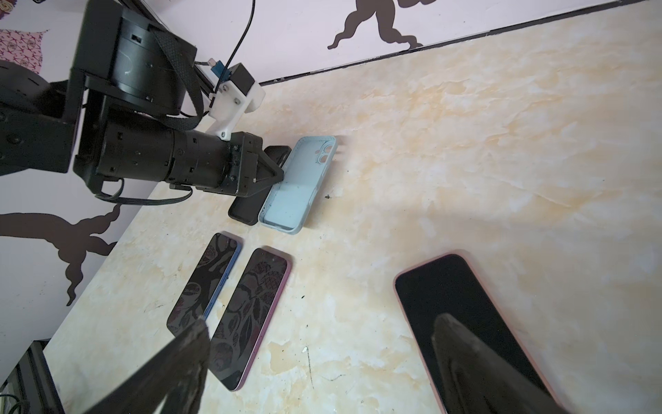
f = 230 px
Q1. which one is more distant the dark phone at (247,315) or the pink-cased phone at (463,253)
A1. the dark phone

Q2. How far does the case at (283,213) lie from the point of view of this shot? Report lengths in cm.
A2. about 32.5 cm

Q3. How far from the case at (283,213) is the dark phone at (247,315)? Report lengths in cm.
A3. about 13.0 cm

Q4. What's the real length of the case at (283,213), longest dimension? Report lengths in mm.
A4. about 150 mm

